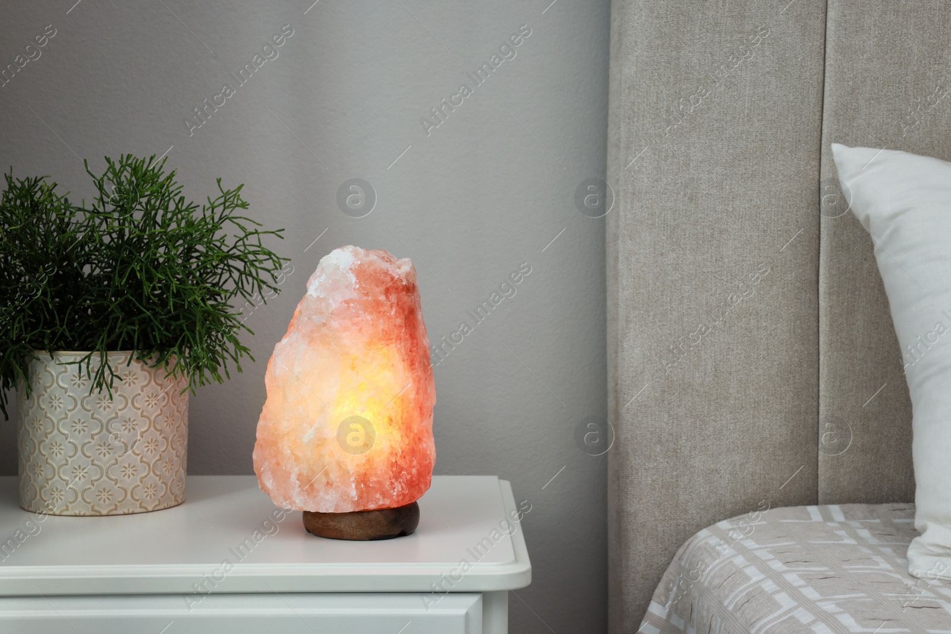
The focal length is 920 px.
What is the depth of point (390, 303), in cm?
66.3
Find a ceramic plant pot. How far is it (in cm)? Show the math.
Position in the image: (101, 439)
Opposite edges: (19, 434), (186, 443)
Apparent span = sqrt((186 - 19)^2 + (443 - 434)^2) = 167 px
Real span ≈ 12.7 cm
Distance from the camera = focal length * real span / apparent span = 920 * 12.7 / 167 = 70.0 cm
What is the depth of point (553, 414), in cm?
92.4
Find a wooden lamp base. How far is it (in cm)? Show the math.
Position in the image: (364, 524)
Opposite edges: (304, 527), (418, 520)
Apparent span = sqrt((418 - 304)^2 + (527 - 520)^2) = 114 px
Real span ≈ 8.2 cm
Distance from the camera = focal length * real span / apparent span = 920 * 8.2 / 114 = 66.2 cm
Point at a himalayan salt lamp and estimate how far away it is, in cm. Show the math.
Position in the image: (351, 400)
Opposite edges: (340, 537), (362, 249)
Apparent span = sqrt((362 - 340)^2 + (537 - 249)^2) = 289 px
Real span ≈ 20.6 cm
Distance from the camera = focal length * real span / apparent span = 920 * 20.6 / 289 = 65.6 cm
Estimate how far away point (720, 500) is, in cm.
79.4
